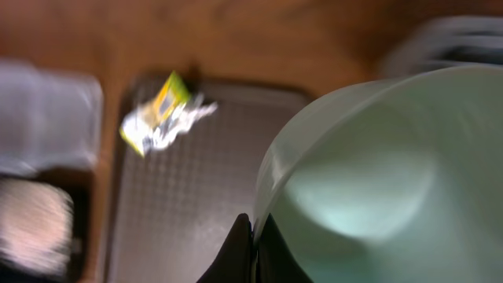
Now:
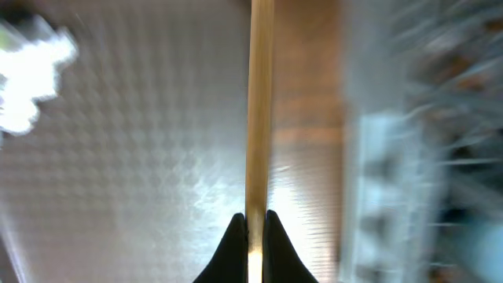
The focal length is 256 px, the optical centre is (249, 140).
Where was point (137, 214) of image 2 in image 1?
[215, 219]
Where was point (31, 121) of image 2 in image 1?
[167, 143]
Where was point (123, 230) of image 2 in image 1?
[201, 230]
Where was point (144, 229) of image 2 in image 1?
[216, 231]
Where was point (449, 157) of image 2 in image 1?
hidden
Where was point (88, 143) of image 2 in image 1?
[198, 165]
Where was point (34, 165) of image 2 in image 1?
[158, 171]
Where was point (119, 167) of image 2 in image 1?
[214, 184]
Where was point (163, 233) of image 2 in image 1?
hidden
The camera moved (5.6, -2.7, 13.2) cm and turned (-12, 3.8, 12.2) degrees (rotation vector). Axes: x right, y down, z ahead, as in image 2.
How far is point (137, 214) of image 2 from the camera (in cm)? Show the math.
Same point in image 1: (215, 219)
Lens distortion: small
With the camera's turn undone = (215, 219) rotated by (12, -3.8, -12.2) degrees = (211, 171)
Shift in x = 211 − 137 = 74 px
Pixels from centre = 211 − 249 = -38 px
Depth = (focal length × move right − pixels from centre × move ahead) ÷ shift = (256 × 5.6 − (-38) × 13.2) ÷ 74 = (1433.6 − (-501.6)) ÷ 74 = 1935.2 ÷ 74 = 26.2 cm
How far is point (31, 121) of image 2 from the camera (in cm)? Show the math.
Same point in image 1: (167, 143)
Lens distortion: small
With the camera's turn undone = (167, 143) rotated by (12, -3.8, -12.2) degrees = (144, 109)
Shift in x = 144 − 31 = 113 px
Pixels from centre = 144 − 249 = -105 px
Depth = (focal length × move right − pixels from centre × move ahead) ÷ shift = (256 × 5.6 − (-105) × 13.2) ÷ 113 = (1433.6 − (-1386)) ÷ 113 = 2819.6 ÷ 113 = 25.0 cm
